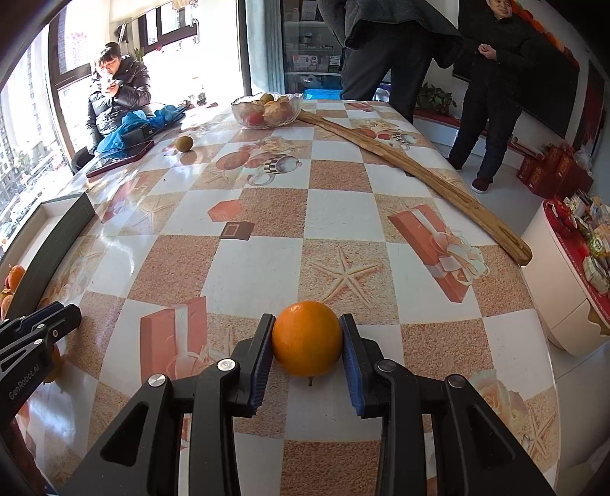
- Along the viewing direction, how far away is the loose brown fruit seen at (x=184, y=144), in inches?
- ~11.2in
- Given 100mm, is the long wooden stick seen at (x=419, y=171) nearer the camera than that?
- no
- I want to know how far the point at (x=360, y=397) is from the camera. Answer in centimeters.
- ~6.4cm
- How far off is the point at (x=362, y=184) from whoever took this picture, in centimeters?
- ~22.3cm
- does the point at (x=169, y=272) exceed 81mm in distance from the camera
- yes
